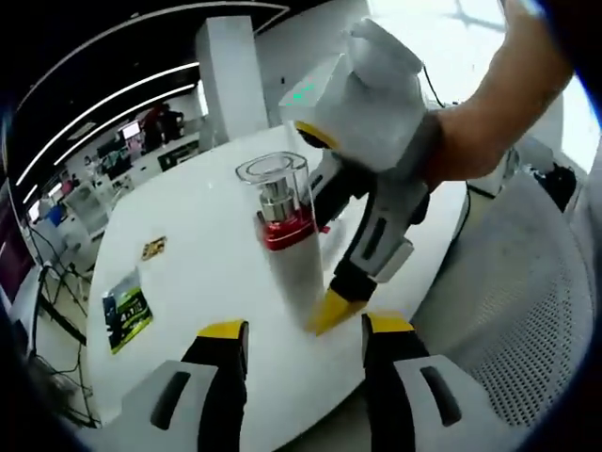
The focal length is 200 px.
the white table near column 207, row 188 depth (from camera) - 20.7 inches
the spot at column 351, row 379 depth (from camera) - 5.5 inches
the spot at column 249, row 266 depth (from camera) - 10.7 inches
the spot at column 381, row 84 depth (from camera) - 3.1 inches
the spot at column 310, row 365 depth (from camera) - 6.2 inches
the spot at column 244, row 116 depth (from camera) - 99.8 inches
